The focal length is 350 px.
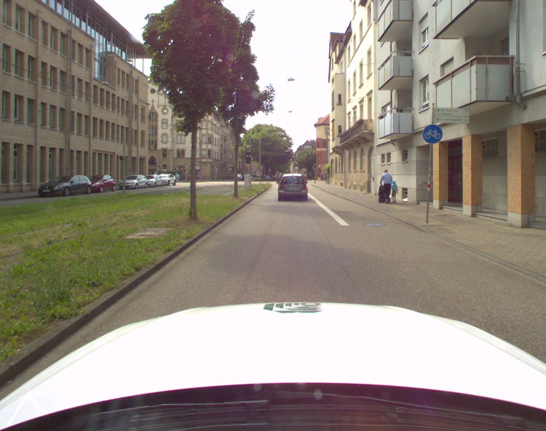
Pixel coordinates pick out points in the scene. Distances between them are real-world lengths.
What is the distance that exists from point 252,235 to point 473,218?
25.0 ft

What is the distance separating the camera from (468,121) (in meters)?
11.7

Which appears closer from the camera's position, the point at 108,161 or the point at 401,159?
the point at 401,159

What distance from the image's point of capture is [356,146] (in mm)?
31699

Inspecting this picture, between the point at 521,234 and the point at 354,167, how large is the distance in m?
25.2

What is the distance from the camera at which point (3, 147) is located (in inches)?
994

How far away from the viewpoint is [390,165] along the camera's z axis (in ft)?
69.5

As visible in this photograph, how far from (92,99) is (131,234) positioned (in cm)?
3353

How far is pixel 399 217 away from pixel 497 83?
16.8 feet

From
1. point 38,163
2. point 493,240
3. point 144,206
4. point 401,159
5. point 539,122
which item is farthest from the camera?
point 38,163

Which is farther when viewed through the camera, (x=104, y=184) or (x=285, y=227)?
(x=104, y=184)

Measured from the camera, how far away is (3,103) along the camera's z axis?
2490cm

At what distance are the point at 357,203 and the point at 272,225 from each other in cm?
975

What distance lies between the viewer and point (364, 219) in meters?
11.8

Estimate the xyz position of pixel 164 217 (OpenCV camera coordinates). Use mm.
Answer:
(-3480, 18, 11655)

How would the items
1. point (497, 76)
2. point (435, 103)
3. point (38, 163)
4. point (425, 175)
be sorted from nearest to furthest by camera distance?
point (497, 76), point (435, 103), point (425, 175), point (38, 163)

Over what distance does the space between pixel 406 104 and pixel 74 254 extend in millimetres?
18373

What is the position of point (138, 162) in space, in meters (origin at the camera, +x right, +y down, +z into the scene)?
(-17.61, -7.02, 46.55)

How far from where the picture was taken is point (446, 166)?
16764 millimetres

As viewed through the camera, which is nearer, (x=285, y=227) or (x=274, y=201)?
(x=285, y=227)

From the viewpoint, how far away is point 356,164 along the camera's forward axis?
32983mm

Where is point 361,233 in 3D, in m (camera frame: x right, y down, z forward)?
(2.28, 0.43, 9.03)

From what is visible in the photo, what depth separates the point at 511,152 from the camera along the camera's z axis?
9.52 meters
